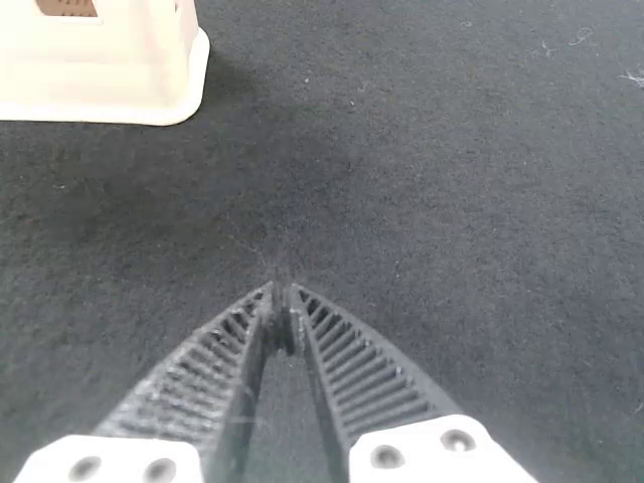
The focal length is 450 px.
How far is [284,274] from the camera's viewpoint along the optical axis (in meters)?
0.187

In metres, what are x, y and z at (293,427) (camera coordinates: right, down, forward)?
(-0.015, 0.065, 0.160)

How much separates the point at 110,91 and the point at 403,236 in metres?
0.147

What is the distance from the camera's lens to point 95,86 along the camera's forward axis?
0.668 feet

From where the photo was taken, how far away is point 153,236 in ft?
0.631

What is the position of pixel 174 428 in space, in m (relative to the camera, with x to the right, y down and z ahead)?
(-0.029, 0.033, 0.081)

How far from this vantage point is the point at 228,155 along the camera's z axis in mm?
214

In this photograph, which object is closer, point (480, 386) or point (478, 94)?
point (480, 386)

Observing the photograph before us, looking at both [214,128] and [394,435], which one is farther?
[214,128]

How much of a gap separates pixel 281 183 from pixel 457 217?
81 mm

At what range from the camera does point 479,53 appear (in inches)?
10.02

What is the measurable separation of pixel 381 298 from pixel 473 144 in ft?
0.312

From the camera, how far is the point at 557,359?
0.176 m

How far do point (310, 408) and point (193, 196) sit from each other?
0.342 ft

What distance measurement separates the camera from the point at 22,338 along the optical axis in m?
0.170

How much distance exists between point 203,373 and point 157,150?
0.490 ft

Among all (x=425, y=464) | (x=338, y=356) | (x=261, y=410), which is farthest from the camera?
(x=261, y=410)

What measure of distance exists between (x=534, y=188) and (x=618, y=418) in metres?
0.102

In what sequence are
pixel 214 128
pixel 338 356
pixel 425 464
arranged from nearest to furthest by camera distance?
pixel 425 464
pixel 338 356
pixel 214 128

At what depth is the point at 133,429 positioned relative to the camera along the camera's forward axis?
81mm

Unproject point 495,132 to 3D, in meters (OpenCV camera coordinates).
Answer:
(0.080, -0.055, 0.228)

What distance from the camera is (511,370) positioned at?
0.566ft

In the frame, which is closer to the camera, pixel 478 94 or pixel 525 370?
pixel 525 370
